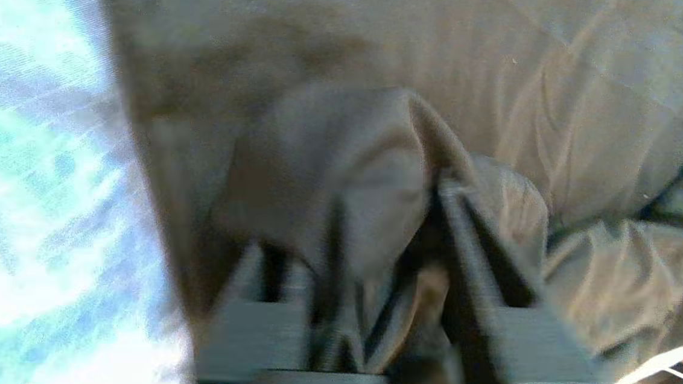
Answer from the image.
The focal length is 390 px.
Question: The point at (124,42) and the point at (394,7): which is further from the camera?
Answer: the point at (394,7)

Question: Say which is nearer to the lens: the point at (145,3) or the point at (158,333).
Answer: the point at (145,3)

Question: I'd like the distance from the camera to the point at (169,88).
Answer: about 12.6 cm

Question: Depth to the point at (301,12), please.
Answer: about 13.6 cm

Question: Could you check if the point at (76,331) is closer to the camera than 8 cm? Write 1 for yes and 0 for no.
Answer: 0

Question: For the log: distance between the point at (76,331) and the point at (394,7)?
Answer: about 16.2 cm

